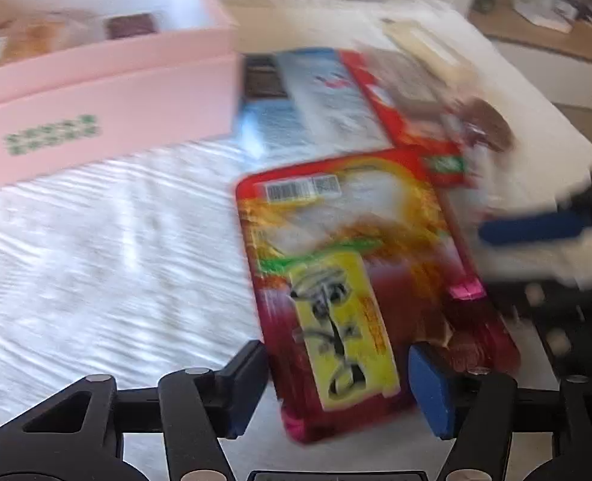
- Which has the lower depth value, point (209, 253) or point (320, 454)?
- Point (320, 454).
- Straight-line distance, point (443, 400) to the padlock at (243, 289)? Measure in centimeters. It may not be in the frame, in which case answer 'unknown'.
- unknown
- How far does point (130, 208) lie from the point of view of this shot? Measure in centimeters.
- Approx. 20.2cm.
- From where the camera stands, is the pink box at (52, 86) or point (567, 49) closer? It may not be in the frame, in which case answer 'unknown'.
- The pink box at (52, 86).
